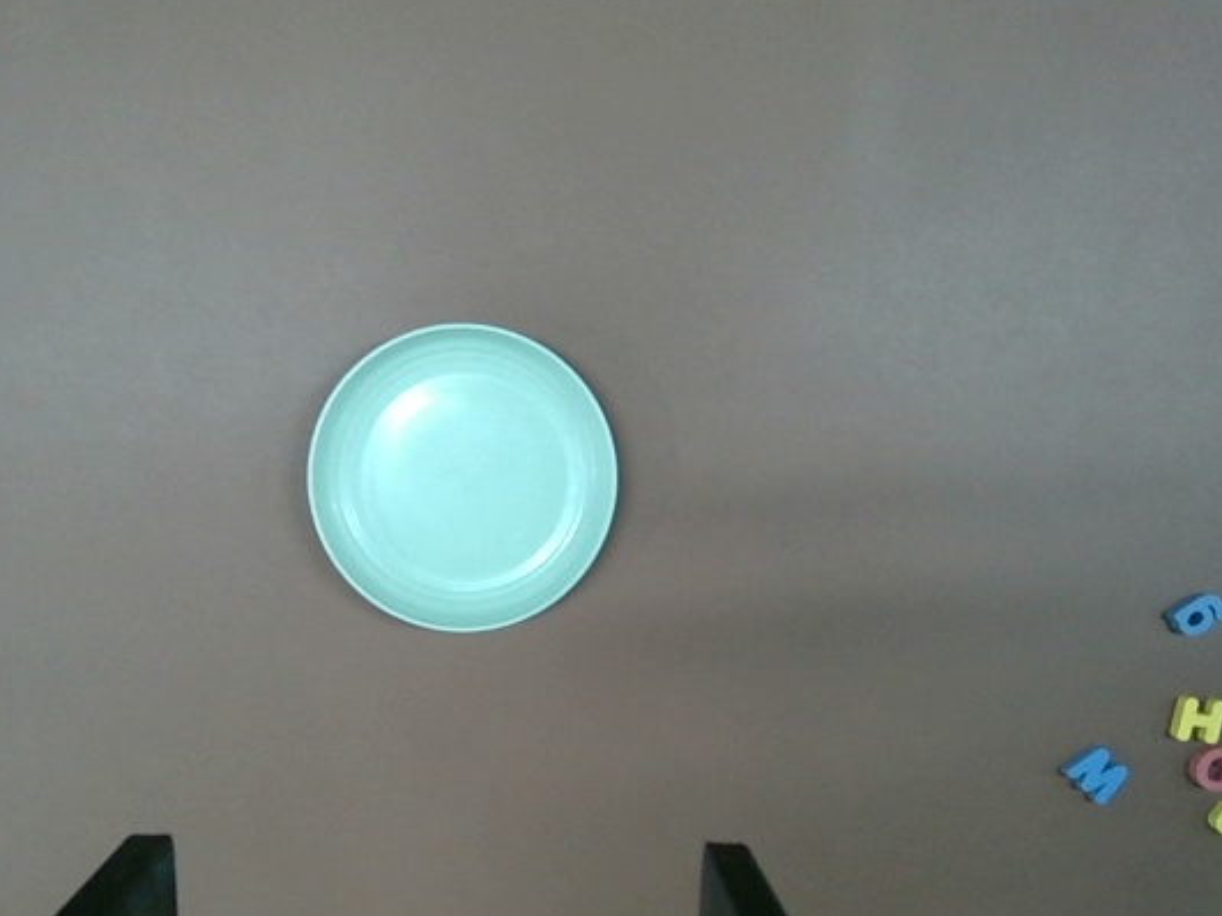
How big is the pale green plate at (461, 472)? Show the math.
Physical size ≈ 19.8 cm
Opposite edges: (462, 325), (462, 631)
Size in pixels = 631 − 325 = 306 px
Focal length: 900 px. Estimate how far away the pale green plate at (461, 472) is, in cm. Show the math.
Depth = focal length × physical size ÷ size in pixels = 900 × 19.8 ÷ 306 = 58.2 cm
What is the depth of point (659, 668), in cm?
62.2
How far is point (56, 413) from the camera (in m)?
0.591
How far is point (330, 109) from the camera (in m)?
0.560
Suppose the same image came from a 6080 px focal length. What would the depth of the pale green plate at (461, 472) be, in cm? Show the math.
Depth = focal length × physical size ÷ size in pixels = 6080 × 19.8 ÷ 306 = 393.4 cm
